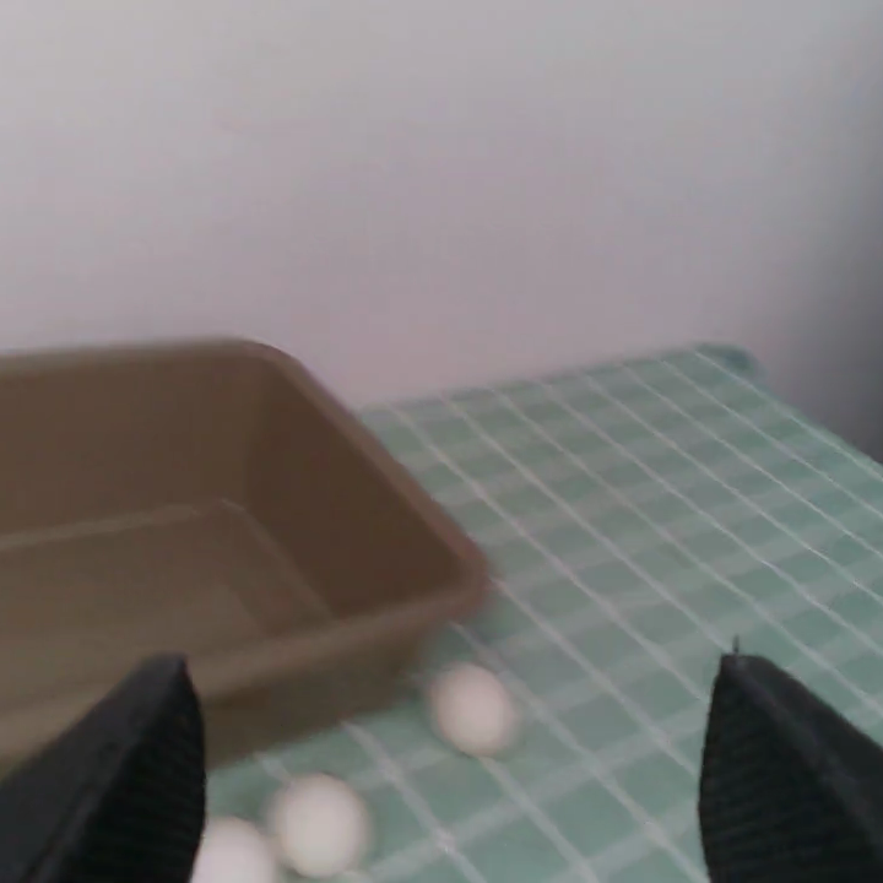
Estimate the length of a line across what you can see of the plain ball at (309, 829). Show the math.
Real size ≈ 3.8 cm
Edge pixels: (275, 844), (365, 806)
Size in the image = √((365 − 275)² + (844 − 806)²) = 98 px
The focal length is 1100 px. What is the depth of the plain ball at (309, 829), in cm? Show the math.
Distance = focal length × real size / size in the image = 1100 × 3.8 / 98 = 42.7 cm
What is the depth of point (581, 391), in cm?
84.8
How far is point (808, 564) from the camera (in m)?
0.729
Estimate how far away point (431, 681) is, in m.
0.545
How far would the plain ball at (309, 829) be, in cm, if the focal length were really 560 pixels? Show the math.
Distance = focal length × real size / size in the image = 560 × 3.8 / 98 = 21.7 cm
